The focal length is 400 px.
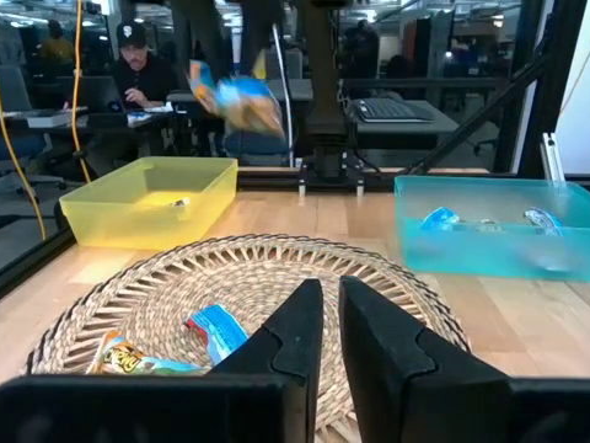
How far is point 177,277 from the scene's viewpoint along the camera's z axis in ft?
1.506

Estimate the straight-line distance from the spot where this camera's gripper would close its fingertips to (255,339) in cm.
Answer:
4.4

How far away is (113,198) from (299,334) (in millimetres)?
643

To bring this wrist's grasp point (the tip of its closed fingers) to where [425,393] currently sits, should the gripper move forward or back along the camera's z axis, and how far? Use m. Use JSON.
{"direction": "back", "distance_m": 0.057}

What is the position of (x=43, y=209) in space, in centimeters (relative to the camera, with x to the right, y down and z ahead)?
(-199.6, -9.2, 312.2)

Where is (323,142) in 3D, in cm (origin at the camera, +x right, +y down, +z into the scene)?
(5.2, -14.4, 72.6)

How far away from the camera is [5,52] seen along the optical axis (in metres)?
2.956

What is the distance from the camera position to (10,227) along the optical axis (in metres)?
2.952

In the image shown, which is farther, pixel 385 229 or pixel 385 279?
pixel 385 229

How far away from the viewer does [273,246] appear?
524 mm

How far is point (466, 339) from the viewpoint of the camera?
355 millimetres

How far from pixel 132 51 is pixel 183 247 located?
2.126 m

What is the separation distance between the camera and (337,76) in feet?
2.110

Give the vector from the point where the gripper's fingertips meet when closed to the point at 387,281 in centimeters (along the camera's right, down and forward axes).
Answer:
(9.5, 4.7, 33.7)

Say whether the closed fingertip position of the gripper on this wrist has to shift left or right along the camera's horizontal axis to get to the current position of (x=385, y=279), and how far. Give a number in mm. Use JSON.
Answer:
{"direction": "right", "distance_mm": 92}

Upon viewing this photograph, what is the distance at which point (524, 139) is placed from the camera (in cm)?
71.1

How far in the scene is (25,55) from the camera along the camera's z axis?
302.1cm

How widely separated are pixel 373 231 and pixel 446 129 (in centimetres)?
58.6

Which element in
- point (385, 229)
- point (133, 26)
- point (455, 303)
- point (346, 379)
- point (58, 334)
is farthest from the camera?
point (133, 26)

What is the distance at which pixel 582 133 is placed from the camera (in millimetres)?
2576

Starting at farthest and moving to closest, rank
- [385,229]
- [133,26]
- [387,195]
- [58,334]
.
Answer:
[133,26]
[387,195]
[385,229]
[58,334]

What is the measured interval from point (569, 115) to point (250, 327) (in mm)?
2956

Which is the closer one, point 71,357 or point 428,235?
point 71,357

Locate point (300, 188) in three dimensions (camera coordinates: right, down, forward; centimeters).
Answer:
(1.0, -6.1, 75.4)

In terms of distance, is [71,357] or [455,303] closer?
[71,357]

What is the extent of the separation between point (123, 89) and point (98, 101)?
155mm

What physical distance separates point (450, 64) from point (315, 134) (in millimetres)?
2714
